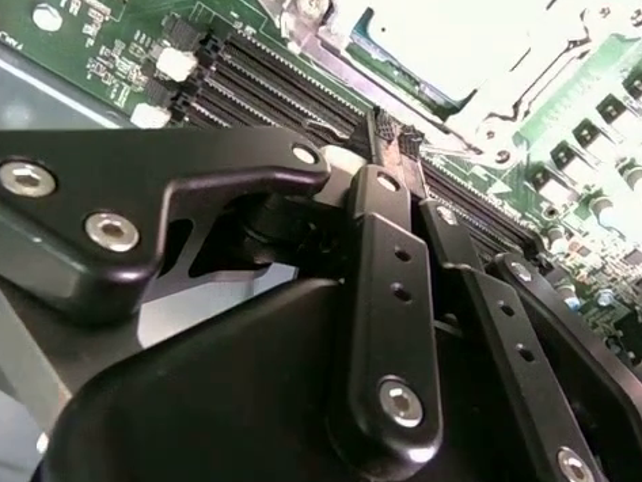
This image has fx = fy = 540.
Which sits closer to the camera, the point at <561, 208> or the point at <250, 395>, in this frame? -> point at <250, 395>
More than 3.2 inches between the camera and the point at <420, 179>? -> yes
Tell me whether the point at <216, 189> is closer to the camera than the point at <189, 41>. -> yes
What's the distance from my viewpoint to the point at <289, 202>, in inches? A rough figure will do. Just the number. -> 5
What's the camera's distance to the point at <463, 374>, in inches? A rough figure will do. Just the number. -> 4
